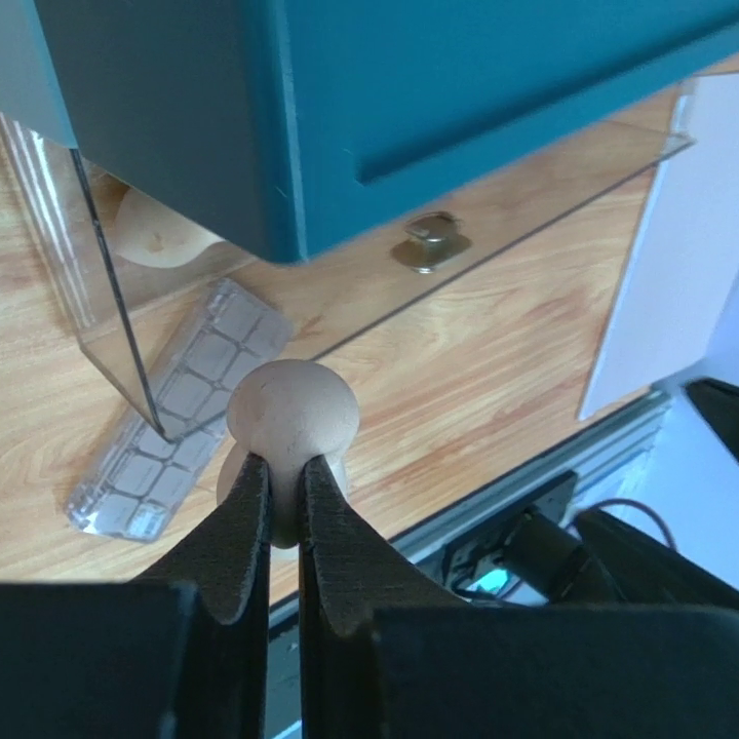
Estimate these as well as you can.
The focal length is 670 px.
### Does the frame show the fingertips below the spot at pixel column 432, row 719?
no

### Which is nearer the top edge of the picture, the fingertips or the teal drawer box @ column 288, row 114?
the teal drawer box @ column 288, row 114

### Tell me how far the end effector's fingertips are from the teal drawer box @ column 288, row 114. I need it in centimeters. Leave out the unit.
8.3

